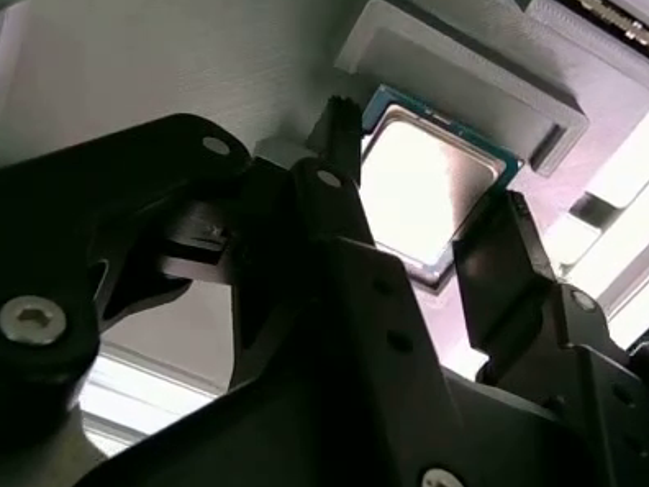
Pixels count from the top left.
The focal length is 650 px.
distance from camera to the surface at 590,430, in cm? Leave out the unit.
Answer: 8.3
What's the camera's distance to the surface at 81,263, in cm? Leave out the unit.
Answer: 7.8
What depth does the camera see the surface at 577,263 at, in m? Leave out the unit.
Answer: 0.189
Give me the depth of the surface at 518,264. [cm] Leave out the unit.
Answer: 13.2
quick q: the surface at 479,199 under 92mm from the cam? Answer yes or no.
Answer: no
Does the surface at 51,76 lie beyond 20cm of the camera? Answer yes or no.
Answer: no
